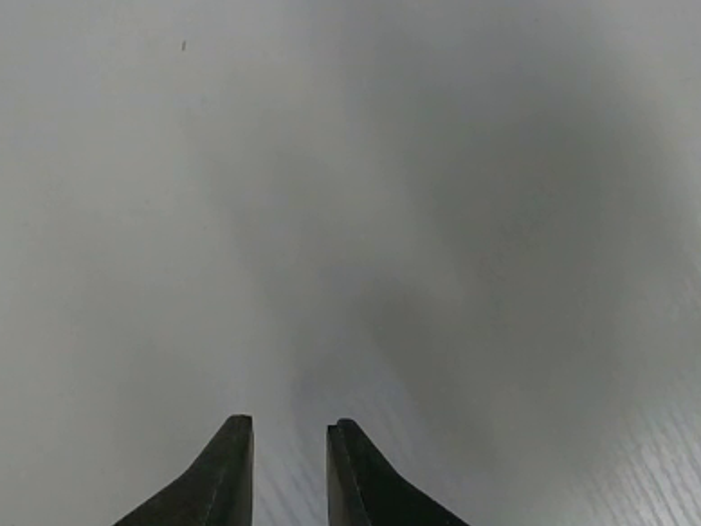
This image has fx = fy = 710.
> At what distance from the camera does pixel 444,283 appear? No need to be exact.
About 7 inches from the camera.
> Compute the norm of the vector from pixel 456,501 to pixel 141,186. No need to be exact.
~5 inches
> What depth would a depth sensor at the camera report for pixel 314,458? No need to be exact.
Around 8 inches.
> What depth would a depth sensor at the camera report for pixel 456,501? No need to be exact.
Roughly 7 inches from the viewpoint.
